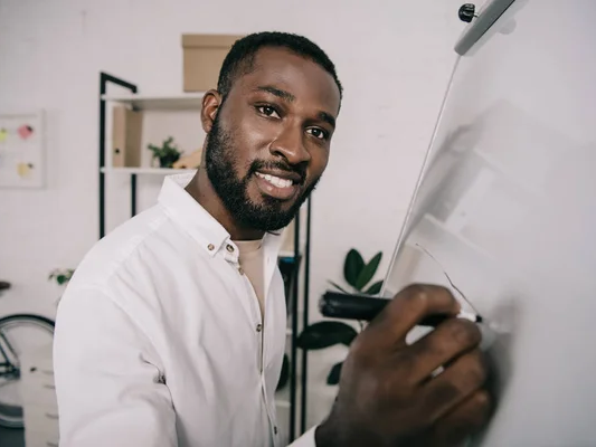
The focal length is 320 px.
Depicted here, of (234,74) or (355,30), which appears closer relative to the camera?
(234,74)

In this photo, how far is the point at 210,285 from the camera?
74 cm

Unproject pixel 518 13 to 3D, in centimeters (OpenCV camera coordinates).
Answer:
(30, -29, 42)

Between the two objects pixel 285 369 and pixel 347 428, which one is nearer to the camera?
pixel 347 428

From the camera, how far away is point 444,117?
0.67 m

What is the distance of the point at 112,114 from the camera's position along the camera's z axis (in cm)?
173

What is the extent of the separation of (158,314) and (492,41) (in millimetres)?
762

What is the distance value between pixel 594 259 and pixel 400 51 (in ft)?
6.29

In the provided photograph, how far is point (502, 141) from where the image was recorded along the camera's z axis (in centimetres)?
38

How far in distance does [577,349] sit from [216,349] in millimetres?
645

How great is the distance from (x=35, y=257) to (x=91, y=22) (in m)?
1.62

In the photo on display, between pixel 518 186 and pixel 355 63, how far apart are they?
1.76 metres

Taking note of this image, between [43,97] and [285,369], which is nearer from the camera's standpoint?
[285,369]

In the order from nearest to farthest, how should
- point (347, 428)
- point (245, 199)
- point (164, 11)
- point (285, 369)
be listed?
point (347, 428) → point (245, 199) → point (285, 369) → point (164, 11)

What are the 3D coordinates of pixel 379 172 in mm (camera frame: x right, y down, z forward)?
(494, -306, 1891)

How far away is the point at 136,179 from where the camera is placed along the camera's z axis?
82.8 inches

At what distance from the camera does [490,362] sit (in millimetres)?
297

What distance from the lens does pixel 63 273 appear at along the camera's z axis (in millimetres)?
2162

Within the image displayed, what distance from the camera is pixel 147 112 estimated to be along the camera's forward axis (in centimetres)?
201

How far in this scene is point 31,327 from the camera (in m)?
2.36

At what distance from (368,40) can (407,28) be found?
23 cm

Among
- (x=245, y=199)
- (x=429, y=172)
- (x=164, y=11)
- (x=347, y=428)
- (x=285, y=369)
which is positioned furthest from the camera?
(x=164, y=11)

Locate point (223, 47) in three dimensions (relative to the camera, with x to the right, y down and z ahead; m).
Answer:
(-0.36, -0.86, 1.56)
